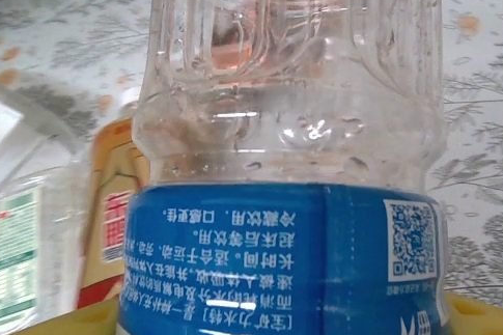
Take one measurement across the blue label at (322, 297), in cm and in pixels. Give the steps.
Actual size ~ 5.6 cm
Edge pixels: (120, 297), (441, 297)
Size in the image = 441 - 120 = 321 px
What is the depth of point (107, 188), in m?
0.21
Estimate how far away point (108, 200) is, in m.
0.21
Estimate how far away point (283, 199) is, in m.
0.06
